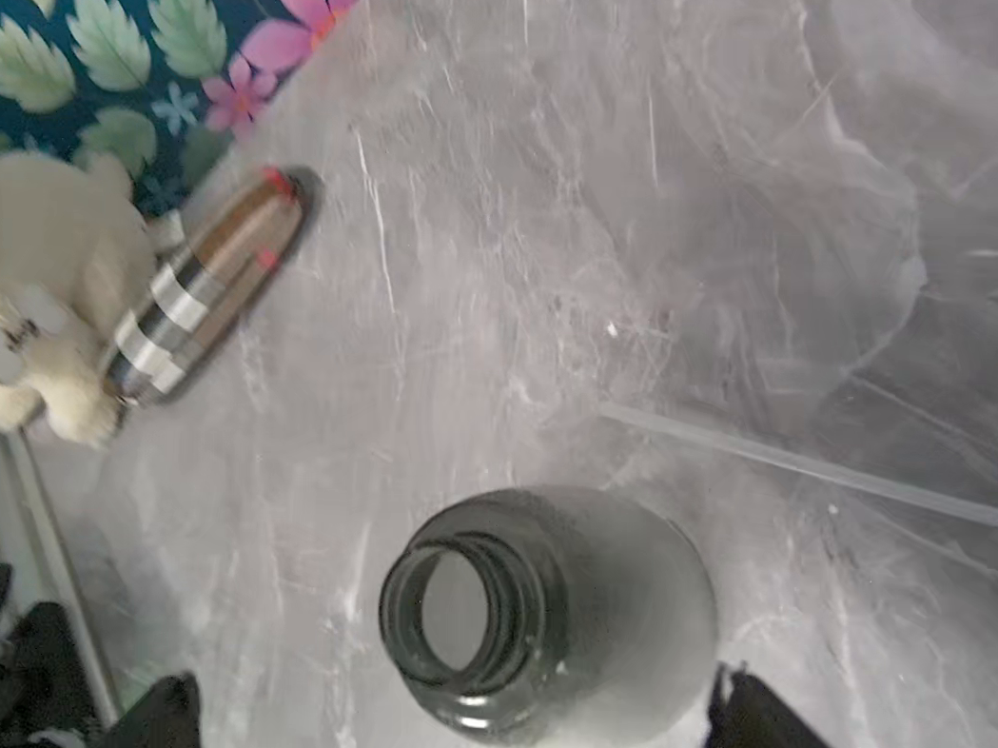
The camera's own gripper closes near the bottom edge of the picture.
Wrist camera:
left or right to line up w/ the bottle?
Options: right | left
right
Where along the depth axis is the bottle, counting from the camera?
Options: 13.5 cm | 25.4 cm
13.5 cm
